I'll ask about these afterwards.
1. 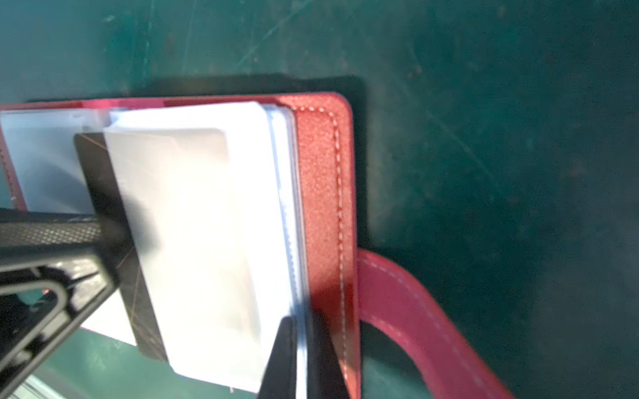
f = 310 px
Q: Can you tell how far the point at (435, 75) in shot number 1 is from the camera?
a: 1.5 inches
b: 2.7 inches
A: b
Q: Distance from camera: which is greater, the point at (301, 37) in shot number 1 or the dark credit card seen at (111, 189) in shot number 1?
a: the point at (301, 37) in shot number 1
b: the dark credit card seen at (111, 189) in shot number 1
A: b
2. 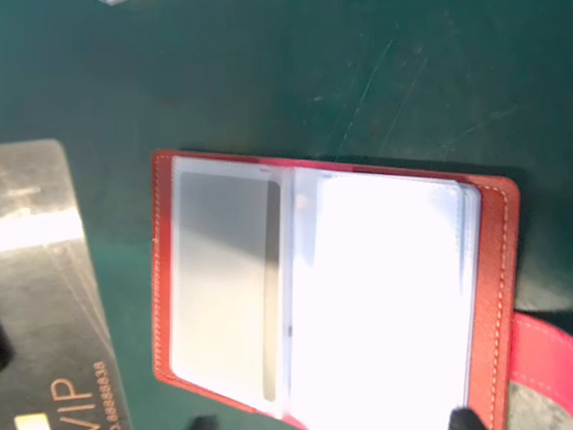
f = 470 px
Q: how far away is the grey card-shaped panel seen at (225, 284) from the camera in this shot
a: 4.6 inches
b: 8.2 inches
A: b
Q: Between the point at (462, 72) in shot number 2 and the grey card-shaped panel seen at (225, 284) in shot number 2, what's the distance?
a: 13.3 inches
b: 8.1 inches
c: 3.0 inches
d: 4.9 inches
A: d
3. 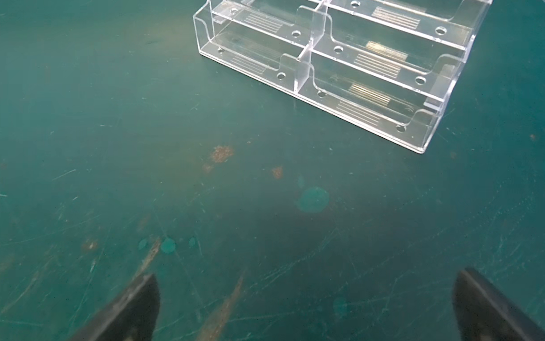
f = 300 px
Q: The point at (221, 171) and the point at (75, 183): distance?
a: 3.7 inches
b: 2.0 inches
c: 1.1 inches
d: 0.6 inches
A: a
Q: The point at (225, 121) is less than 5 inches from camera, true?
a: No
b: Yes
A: a
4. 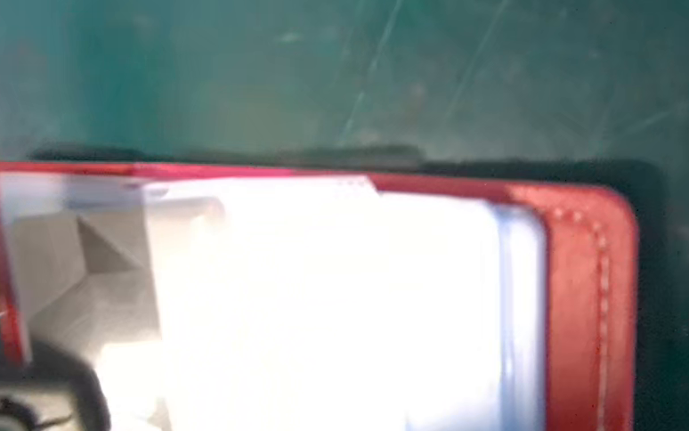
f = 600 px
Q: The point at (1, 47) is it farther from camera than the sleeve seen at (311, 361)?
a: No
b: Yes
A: b
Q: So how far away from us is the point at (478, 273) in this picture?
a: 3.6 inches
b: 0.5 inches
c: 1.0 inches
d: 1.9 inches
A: a
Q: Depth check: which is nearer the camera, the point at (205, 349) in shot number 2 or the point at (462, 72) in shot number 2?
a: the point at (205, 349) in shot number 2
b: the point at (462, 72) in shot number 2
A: b
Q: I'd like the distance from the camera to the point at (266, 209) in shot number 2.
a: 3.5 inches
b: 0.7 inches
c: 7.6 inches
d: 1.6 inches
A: c
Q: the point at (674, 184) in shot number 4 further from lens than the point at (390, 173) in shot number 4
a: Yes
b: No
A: b
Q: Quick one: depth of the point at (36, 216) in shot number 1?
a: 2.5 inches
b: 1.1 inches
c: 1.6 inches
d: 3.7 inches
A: d
